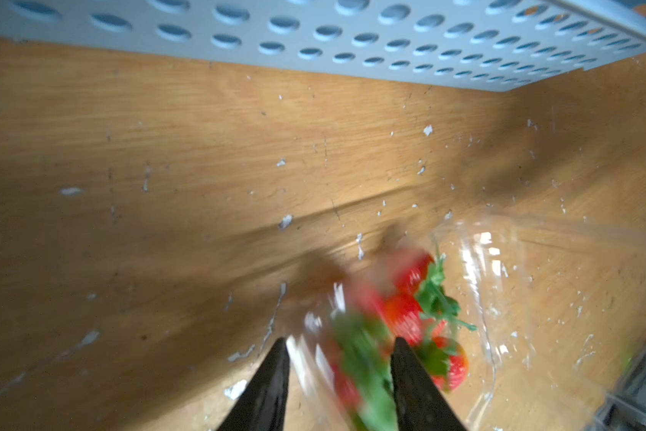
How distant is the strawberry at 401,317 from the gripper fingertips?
~42 millimetres.
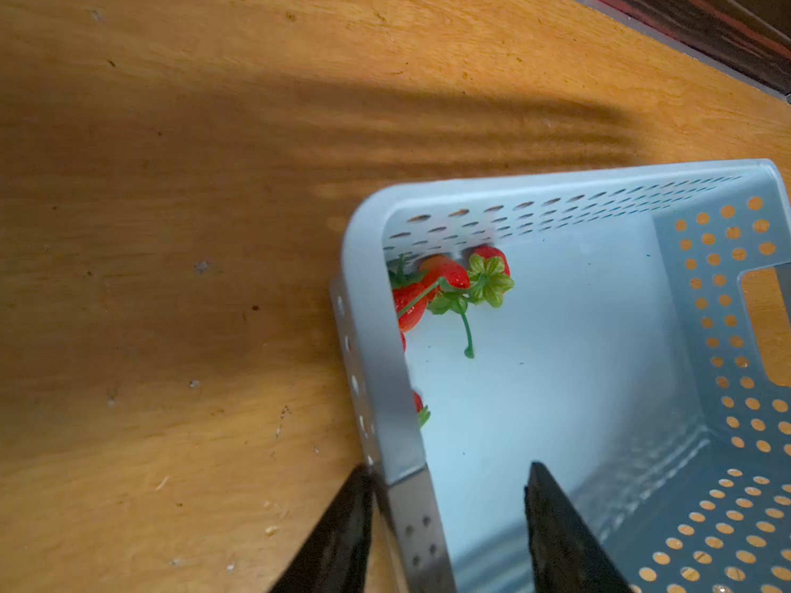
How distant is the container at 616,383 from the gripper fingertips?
~202 millimetres.
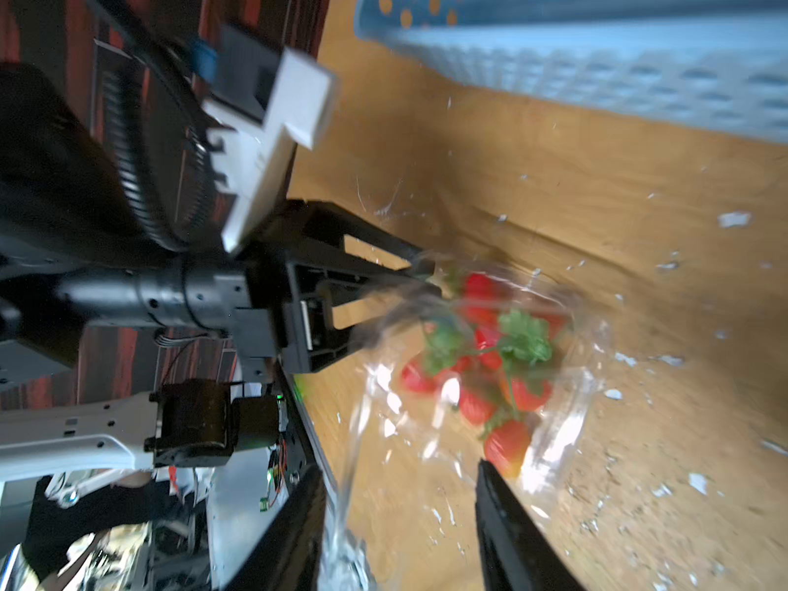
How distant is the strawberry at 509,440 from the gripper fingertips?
~104 millimetres.
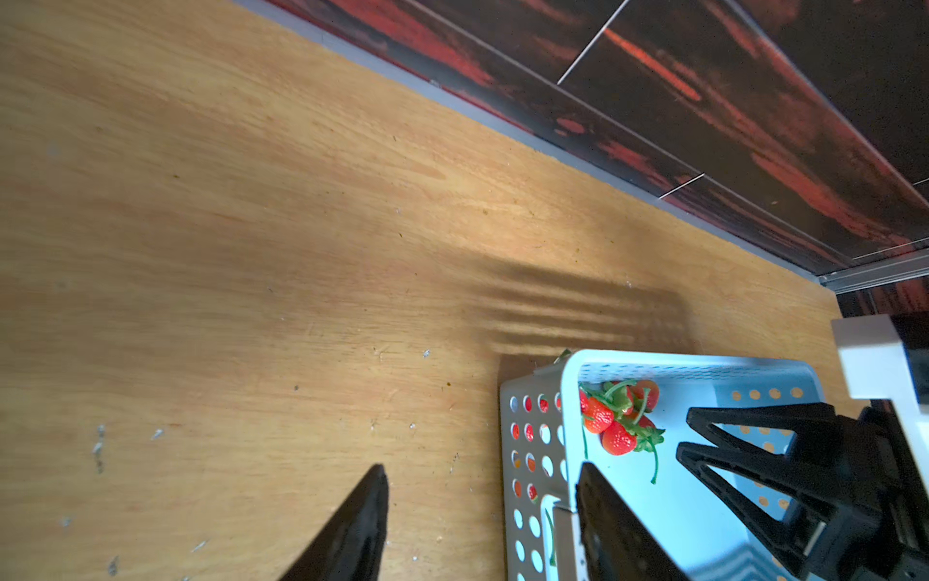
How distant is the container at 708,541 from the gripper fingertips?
~329 millimetres.
